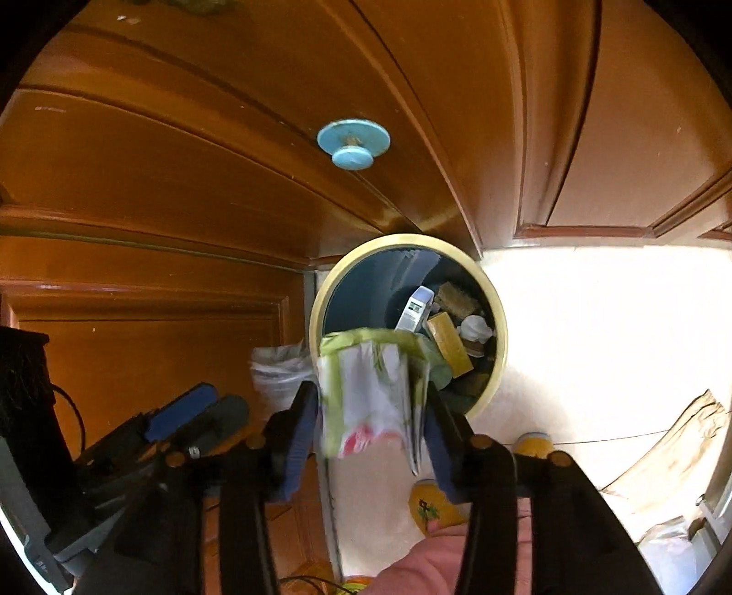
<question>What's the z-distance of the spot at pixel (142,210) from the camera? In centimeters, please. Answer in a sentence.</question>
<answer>Along the camera's viewing axis, the spot at pixel (142,210) is 18.4 centimeters out.</answer>
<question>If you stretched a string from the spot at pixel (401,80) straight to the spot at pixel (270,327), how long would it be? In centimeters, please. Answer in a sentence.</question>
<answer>In the real scene, the spot at pixel (401,80) and the spot at pixel (270,327) are separated by 47.1 centimeters, point to point.</answer>
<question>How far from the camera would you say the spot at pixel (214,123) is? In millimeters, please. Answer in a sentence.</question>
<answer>The camera sees the spot at pixel (214,123) at a depth of 98 millimeters.</answer>
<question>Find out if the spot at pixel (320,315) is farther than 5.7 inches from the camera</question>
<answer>Yes</answer>
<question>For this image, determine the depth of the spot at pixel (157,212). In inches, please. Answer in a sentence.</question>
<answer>Seen from the camera, the spot at pixel (157,212) lies at a depth of 7.7 inches.</answer>
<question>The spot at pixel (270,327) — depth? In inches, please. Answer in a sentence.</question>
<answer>Measured from the camera, the spot at pixel (270,327) is 19.6 inches away.</answer>
